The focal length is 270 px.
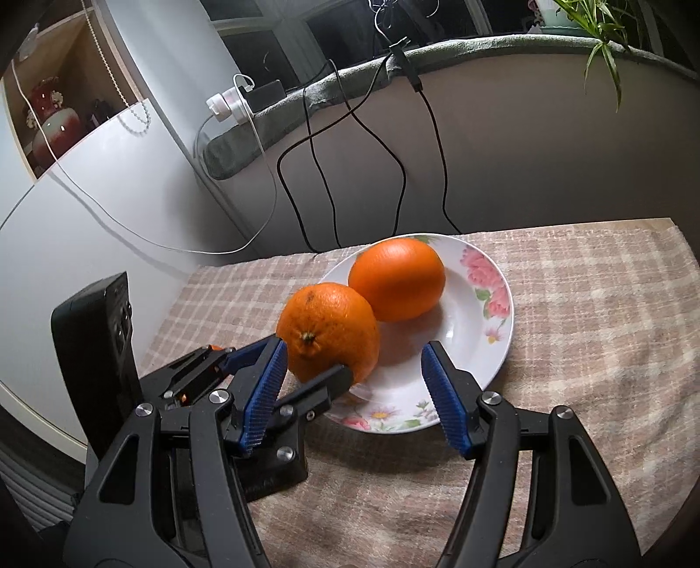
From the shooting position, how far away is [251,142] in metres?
0.410

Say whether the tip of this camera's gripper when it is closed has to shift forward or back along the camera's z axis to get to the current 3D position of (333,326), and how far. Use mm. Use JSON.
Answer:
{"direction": "forward", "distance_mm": 28}

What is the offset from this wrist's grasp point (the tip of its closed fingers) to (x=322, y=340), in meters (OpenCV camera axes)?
(-0.019, 0.001, 0.026)

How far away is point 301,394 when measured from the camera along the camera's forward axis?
12.8 cm

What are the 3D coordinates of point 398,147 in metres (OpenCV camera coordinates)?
(0.067, -0.186, 0.355)

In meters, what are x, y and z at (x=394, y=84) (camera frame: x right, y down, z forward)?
(0.055, -0.250, 0.282)

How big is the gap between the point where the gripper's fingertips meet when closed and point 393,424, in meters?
0.060

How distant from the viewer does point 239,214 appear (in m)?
0.582

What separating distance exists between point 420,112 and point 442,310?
0.264 m

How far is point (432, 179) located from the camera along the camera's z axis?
0.376 metres

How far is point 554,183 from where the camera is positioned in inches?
11.65

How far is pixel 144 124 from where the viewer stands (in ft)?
1.209

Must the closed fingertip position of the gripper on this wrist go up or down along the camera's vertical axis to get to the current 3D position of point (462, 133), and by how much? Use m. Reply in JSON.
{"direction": "up", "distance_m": 0.229}

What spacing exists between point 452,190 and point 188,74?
0.665m

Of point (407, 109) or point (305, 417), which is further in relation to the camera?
point (407, 109)

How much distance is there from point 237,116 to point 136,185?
0.250 meters

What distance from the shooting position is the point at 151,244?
0.421 meters

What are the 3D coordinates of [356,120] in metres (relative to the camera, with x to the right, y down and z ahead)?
(0.006, -0.219, 0.333)

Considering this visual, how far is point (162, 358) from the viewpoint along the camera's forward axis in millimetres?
349

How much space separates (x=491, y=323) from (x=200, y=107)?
0.710 metres

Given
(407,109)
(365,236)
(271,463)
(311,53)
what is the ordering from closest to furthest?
(271,463) < (407,109) < (365,236) < (311,53)

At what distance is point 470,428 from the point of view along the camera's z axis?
0.065m

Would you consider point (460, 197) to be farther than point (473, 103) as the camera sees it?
Yes

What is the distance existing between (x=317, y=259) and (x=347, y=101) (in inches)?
8.78

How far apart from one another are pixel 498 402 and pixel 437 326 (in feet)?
0.447

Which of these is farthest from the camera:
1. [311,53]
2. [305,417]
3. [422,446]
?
[311,53]

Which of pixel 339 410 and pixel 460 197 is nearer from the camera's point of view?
pixel 339 410
